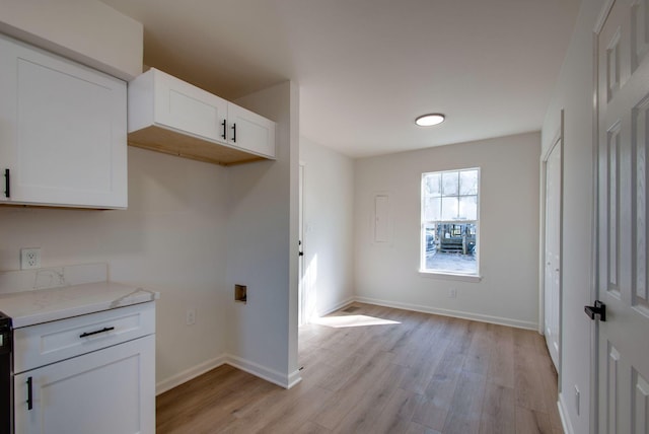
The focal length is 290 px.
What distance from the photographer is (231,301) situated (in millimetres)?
2764

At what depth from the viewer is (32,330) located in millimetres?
1197

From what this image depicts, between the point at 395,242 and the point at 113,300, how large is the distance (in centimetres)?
392

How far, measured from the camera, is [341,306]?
470cm

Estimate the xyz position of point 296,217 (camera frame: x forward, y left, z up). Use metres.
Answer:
(2.46, 0.24, 0.00)

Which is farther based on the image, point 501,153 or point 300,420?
point 501,153

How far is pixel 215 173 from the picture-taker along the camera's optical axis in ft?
8.85

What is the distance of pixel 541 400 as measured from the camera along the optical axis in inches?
87.5

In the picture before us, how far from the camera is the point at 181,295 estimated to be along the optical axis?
95.8 inches

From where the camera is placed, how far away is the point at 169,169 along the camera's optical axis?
2.34m

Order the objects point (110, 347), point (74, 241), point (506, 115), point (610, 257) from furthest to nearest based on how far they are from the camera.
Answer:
point (506, 115), point (74, 241), point (110, 347), point (610, 257)

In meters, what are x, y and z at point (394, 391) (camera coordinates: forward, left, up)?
(2.34, -0.57, -1.40)

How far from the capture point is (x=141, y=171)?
2.16 m

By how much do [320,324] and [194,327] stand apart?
1.80 metres

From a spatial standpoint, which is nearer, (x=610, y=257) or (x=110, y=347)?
(x=610, y=257)

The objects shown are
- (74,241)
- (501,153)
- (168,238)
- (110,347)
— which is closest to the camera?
(110,347)

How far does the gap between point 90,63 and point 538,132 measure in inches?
176

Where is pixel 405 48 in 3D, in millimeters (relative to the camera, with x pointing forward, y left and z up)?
(1947, -539, 1129)

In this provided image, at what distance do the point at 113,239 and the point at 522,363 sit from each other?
367 cm

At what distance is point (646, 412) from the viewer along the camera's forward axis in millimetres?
840

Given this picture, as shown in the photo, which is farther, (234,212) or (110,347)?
(234,212)

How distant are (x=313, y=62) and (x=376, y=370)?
2.66m

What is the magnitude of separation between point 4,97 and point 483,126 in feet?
13.1
